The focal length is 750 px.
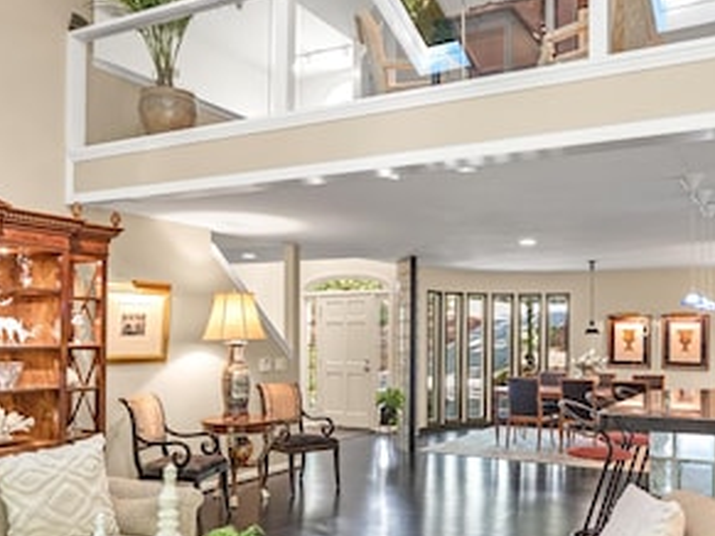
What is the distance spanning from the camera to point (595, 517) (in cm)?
563

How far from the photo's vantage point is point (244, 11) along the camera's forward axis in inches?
301

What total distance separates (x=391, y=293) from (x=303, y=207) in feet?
18.6

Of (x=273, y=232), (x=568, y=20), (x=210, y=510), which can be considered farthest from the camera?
(x=273, y=232)

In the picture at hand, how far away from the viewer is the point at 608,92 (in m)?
3.64

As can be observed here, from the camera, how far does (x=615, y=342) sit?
38.1 feet

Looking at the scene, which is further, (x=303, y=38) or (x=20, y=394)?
(x=303, y=38)

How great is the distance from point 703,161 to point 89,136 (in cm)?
436

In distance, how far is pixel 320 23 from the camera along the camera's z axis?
799 centimetres

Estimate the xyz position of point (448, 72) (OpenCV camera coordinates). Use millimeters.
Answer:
(566, -1163, 4670)

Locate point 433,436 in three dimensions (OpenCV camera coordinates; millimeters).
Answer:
(1131, 2480, 10679)

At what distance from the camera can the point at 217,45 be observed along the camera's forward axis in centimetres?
754

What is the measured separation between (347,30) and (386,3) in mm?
1624

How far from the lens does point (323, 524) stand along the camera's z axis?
18.2 feet

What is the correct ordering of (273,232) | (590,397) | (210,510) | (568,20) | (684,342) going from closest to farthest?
(568,20), (210,510), (273,232), (590,397), (684,342)

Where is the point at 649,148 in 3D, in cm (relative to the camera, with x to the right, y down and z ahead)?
(155, -62, 393)

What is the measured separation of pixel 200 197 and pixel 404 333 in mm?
5973

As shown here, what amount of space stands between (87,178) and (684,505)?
15.2 ft

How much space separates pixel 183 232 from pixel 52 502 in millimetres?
3429

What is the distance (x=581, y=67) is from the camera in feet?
12.2

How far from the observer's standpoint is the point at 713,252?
906 cm

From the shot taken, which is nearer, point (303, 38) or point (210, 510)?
point (210, 510)

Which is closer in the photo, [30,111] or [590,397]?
[30,111]
